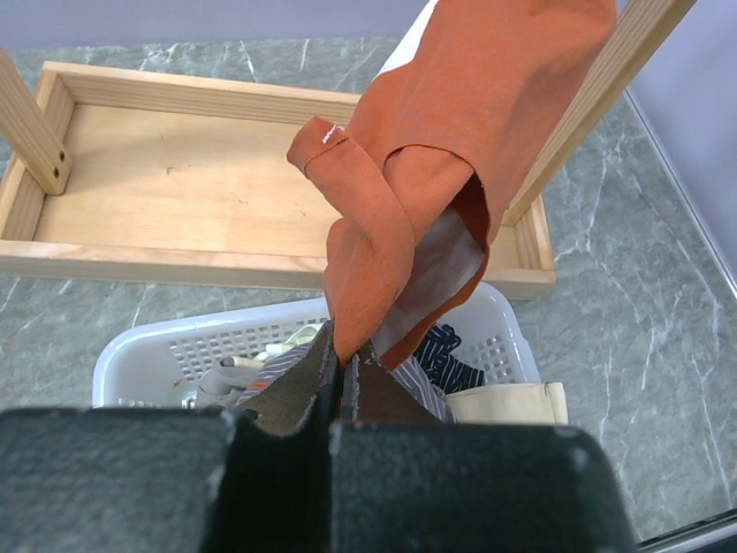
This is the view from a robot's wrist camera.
Operator: Does pixel (730, 201) sit beyond the 94 cm mark from the camera?
Robot: No.
Operator: Please tell me the depth of pixel (220, 403) as seen from the camera. Use a full sentence.
Robot: The depth of pixel (220, 403) is 38.4 cm.
Operator: Determine whether pixel (736, 153) is positioned at a distance of less than 83 cm from the camera.
Robot: Yes.
Operator: distance from camera to pixel (232, 142)? Use a full sentence.
Robot: The estimated depth of pixel (232, 142) from the camera is 54.5 cm.
Operator: dist pixel (730, 201) to pixel (232, 142)? Use a full sentence.
Robot: Measured in 3D, the distance from pixel (730, 201) to pixel (232, 142) is 68.8 cm.
Operator: If you measured straight from pixel (736, 153) to pixel (318, 289) with a ruler, what would you get? Use a full sentence.
Robot: The direct distance between pixel (736, 153) and pixel (318, 289) works out to 60.6 cm.
Operator: What's the camera-distance offset of pixel (318, 289) beyond pixel (416, 283)? Use a full sentence.
Robot: Depth-wise, pixel (318, 289) exceeds pixel (416, 283) by 30.1 cm.
